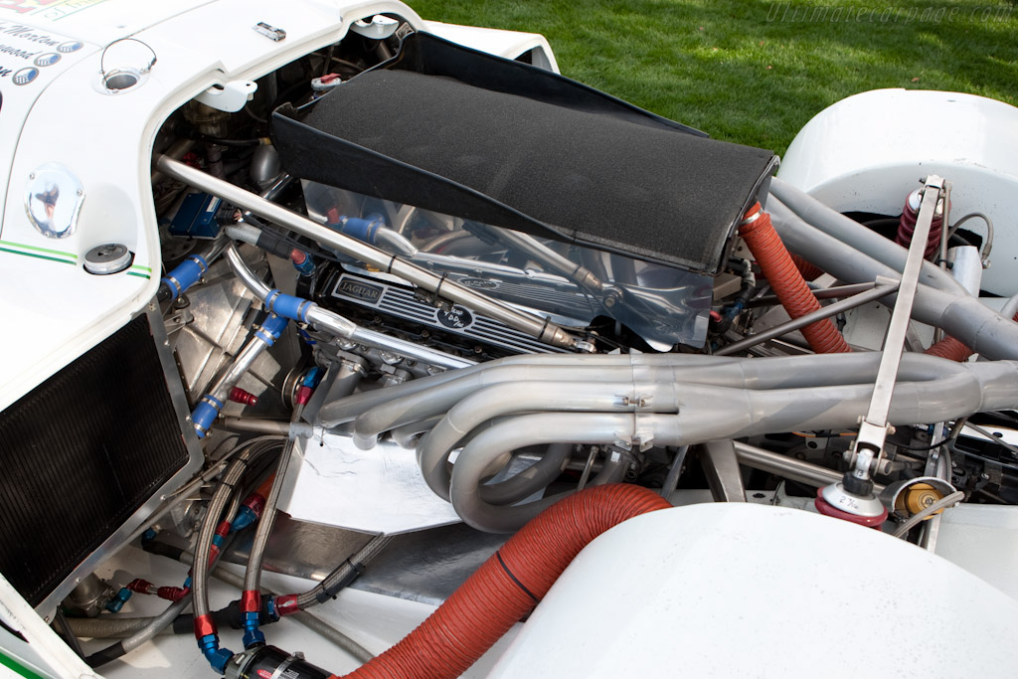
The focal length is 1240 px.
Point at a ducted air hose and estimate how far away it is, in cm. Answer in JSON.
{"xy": [788, 280], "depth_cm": 218.4}
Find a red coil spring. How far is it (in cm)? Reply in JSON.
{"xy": [910, 225], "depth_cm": 254.0}
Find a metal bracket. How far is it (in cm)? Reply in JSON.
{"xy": [894, 340], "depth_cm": 189.6}
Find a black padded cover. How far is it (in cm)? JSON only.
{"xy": [525, 155], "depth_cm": 214.9}
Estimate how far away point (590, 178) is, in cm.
209.9
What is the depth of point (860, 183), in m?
2.734
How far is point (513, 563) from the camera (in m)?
1.999
